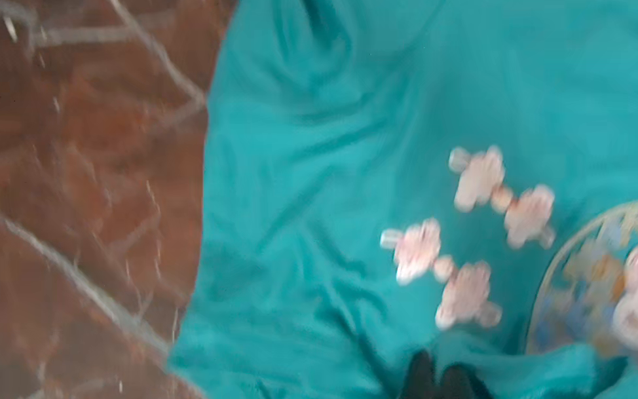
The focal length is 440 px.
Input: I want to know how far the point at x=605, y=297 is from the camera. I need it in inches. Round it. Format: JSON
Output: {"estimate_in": 8}
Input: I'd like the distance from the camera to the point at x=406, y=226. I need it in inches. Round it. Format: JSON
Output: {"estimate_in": 9}
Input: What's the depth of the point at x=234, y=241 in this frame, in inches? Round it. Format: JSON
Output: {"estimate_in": 10}
